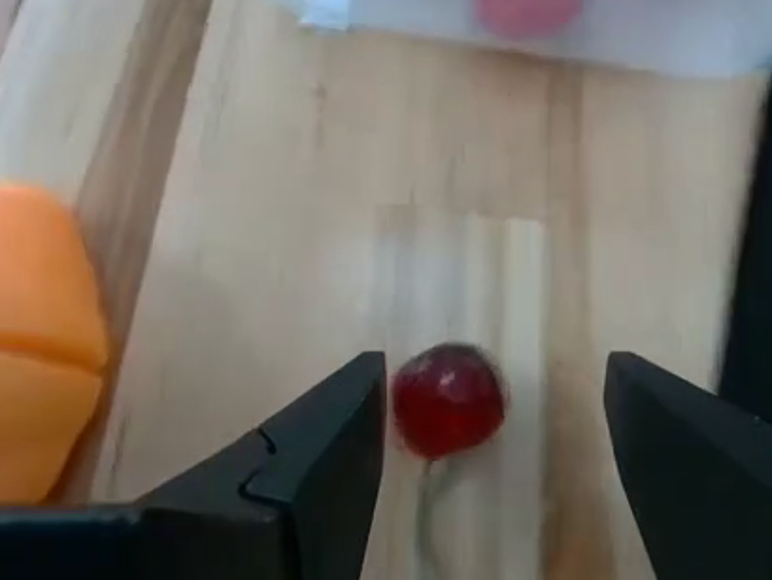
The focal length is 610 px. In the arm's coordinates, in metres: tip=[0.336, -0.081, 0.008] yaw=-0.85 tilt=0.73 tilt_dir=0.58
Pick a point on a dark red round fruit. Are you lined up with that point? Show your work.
Dark red round fruit: pixel (450, 397)
Where the gripper would land if lowered vertically: (501, 390)
Error right in the picture ≈ -0.010 m
Error up in the picture ≈ -0.002 m
Picture right, in the arm's axes = (cos(yaw), sin(yaw)) = (cos(-0.85), sin(-0.85)) = (0.660, -0.751)
Picture up, in the arm's axes = (-sin(yaw), cos(yaw)) = (0.751, 0.660)
Move = error right * picture right + error up * picture up = -0.010 * (0.660, -0.751) + (-0.002) * (0.751, 0.660) = (-0.008, 0.006) m
Goal = tip + move = (0.336, -0.081) + (-0.008, 0.006) = (0.328, -0.075) m
Length of the move = sqrt((-0.008)^2 + 0.006^2) = 0.010 m
Lined up (within 0.02 m)? 0.010 < 0.02, so yes
